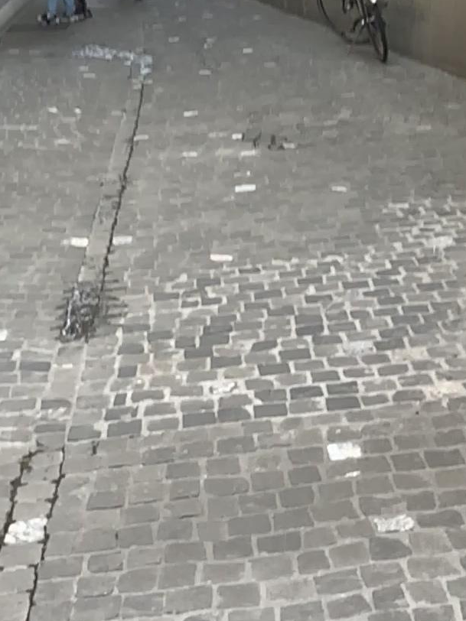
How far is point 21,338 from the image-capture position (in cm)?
441

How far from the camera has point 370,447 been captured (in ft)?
11.1

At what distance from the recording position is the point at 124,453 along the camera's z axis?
350cm

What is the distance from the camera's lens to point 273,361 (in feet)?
13.2

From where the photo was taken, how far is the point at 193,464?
11.1 ft
